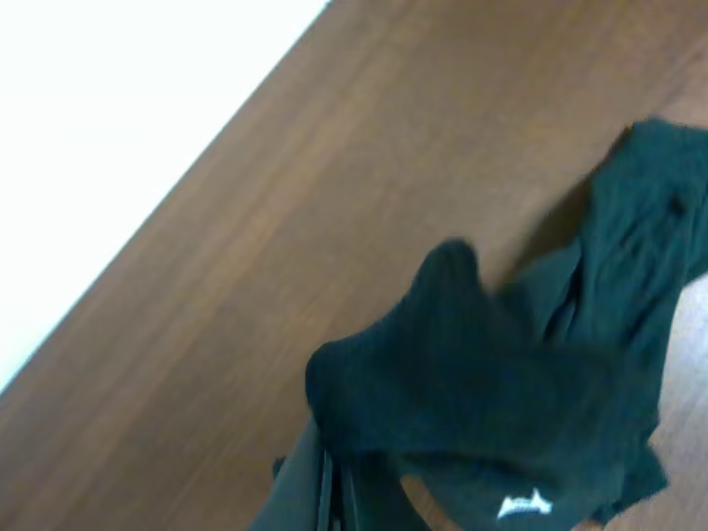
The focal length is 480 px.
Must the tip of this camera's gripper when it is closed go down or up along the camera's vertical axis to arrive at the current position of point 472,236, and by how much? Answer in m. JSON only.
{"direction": "up", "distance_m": 0.061}

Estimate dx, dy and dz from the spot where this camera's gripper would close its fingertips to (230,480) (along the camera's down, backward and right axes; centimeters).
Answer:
(14.7, -30.4, -10.1)

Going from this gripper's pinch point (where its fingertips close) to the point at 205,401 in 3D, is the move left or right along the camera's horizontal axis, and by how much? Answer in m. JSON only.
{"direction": "left", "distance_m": 0.132}

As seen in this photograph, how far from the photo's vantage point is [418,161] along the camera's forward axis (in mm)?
494

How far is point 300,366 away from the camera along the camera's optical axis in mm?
429

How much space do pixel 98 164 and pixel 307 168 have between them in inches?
8.16

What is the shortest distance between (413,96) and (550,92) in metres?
0.142

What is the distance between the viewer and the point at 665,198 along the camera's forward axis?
40.5 centimetres

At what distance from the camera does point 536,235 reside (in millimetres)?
437

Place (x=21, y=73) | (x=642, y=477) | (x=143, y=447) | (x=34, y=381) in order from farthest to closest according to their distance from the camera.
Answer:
(x=34, y=381)
(x=143, y=447)
(x=21, y=73)
(x=642, y=477)

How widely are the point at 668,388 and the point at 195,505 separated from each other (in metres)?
0.388

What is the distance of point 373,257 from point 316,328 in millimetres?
86

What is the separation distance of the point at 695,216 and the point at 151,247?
513 millimetres

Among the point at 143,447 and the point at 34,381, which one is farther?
the point at 34,381

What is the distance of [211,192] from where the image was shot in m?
0.529

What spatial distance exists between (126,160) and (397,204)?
27.9 cm

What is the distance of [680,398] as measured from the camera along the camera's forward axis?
14.24 inches

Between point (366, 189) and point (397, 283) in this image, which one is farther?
point (366, 189)

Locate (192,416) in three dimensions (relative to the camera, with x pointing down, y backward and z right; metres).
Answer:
(0.136, -0.427, -0.146)

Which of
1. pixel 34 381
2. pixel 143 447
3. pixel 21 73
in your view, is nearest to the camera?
pixel 21 73

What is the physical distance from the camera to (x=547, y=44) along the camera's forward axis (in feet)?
1.720

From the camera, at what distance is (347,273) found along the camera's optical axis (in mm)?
457

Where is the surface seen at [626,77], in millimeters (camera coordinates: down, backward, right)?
(-191, -488, 275)

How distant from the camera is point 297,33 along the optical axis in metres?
0.601

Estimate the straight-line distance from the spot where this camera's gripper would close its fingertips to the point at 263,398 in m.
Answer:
0.347

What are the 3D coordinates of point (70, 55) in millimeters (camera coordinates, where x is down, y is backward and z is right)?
(-176, -392, -238)

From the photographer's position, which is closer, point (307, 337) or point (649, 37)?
point (307, 337)
